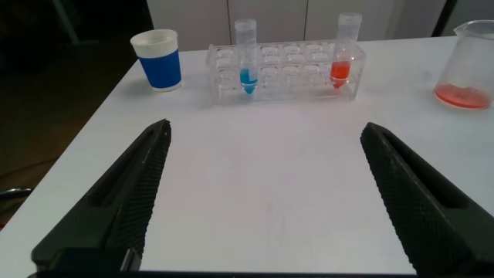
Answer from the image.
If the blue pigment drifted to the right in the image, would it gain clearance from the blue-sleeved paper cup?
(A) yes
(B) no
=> A
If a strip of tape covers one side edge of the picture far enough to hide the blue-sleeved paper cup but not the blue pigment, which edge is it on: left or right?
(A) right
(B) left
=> B
